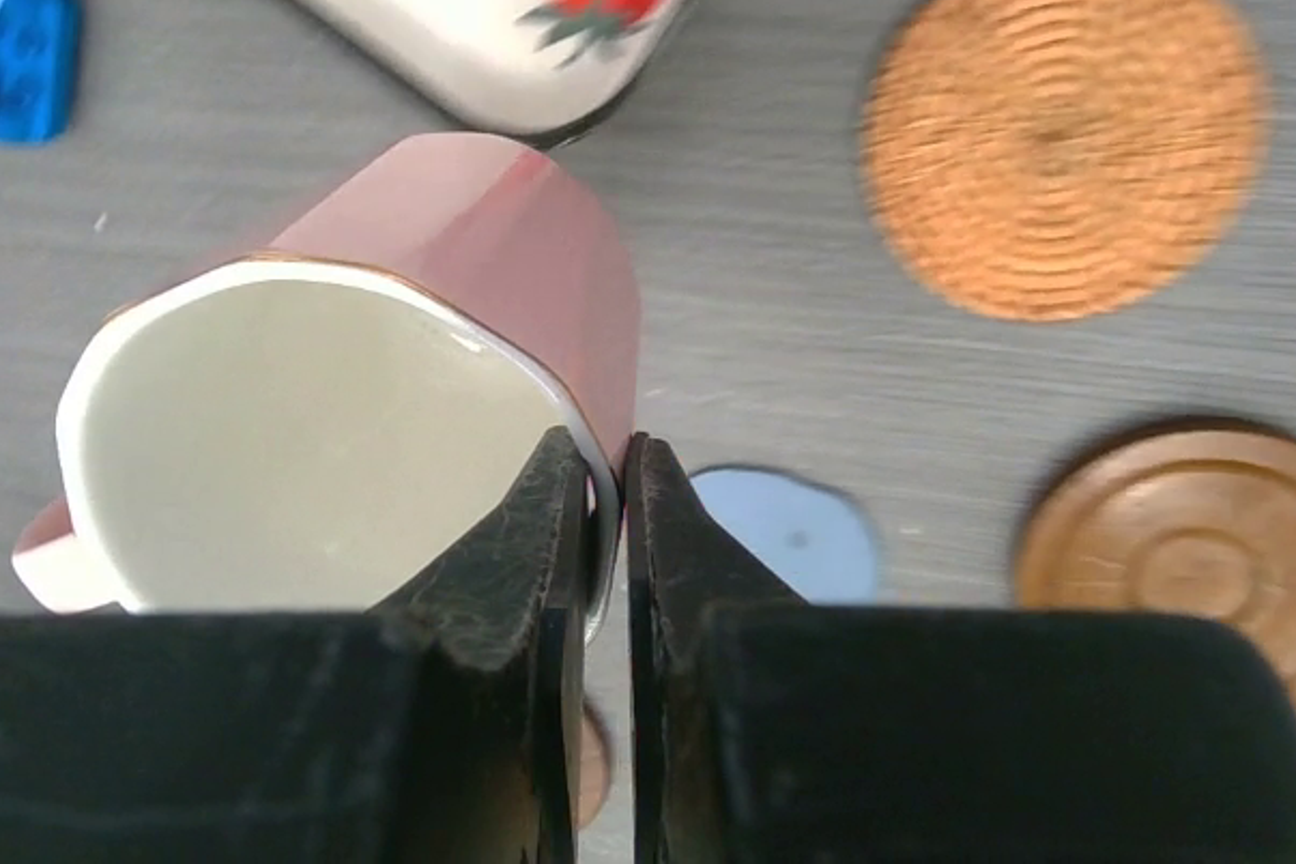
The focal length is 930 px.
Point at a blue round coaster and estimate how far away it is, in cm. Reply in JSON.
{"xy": [787, 519], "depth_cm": 32.3}
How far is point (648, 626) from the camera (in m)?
0.076
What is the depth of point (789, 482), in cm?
31.9
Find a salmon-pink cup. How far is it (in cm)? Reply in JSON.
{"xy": [312, 402], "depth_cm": 17.3}
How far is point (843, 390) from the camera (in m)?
0.308
